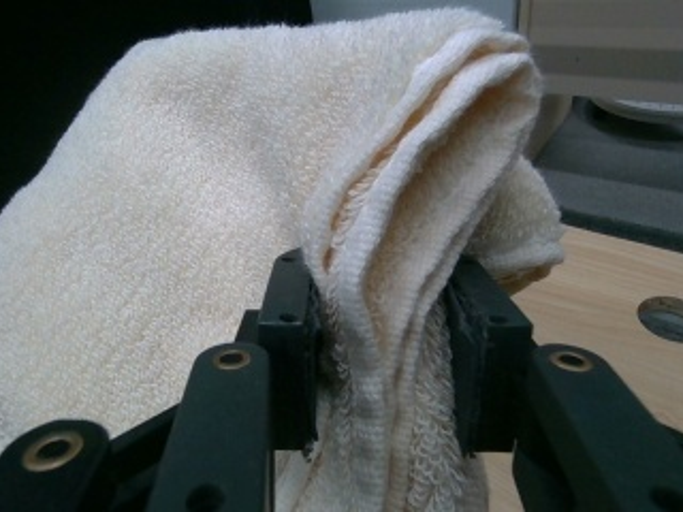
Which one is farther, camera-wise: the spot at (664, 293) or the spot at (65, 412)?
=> I think the spot at (664, 293).
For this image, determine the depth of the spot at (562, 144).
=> I'd estimate 1703 millimeters.
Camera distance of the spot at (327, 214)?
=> 81 millimeters from the camera.
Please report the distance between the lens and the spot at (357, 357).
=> 76 millimeters or so.
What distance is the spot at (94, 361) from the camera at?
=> Around 109 millimeters.
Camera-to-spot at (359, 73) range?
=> The spot at (359, 73) sits about 85 millimeters away.
